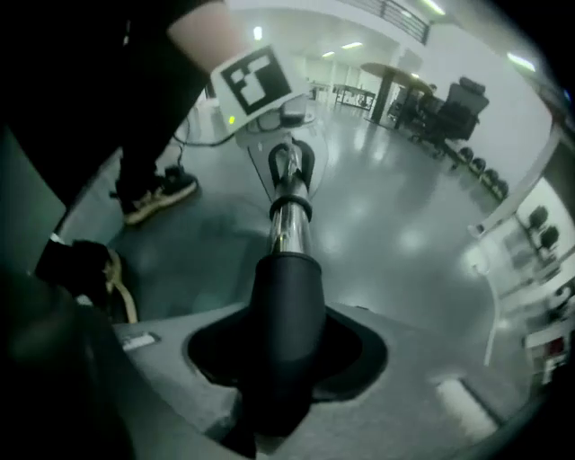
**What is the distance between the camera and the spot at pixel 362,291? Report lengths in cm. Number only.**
24.6

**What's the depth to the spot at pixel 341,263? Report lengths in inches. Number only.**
11.0

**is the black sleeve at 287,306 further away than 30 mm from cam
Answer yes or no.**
Yes

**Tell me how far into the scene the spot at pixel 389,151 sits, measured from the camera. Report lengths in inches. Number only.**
27.8

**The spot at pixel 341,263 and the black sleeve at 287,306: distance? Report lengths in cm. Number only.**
24.0

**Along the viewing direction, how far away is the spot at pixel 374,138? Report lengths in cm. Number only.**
82.9

